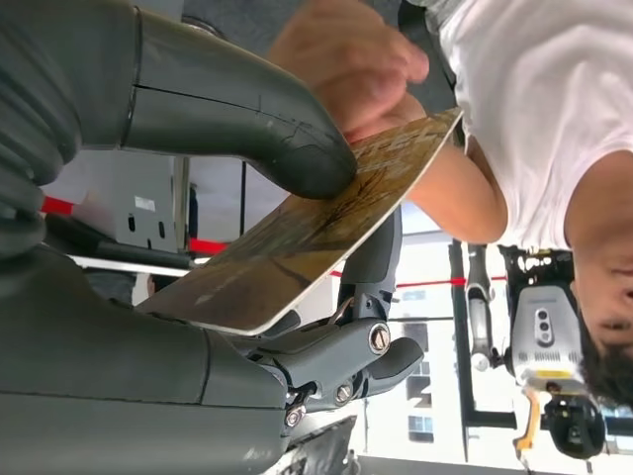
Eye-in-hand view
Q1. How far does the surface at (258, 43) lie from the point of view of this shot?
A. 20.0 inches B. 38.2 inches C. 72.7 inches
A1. C. 72.7 inches

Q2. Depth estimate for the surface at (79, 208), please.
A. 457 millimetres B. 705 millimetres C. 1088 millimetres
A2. C. 1088 millimetres

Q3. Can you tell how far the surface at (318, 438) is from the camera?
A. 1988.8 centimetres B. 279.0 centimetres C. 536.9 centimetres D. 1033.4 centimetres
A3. B. 279.0 centimetres

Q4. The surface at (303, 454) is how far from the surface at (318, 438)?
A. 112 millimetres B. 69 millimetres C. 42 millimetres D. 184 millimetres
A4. D. 184 millimetres

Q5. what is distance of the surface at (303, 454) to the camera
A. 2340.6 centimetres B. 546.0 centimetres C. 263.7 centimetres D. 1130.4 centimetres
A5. C. 263.7 centimetres

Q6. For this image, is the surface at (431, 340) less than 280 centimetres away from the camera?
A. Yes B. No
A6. B. No

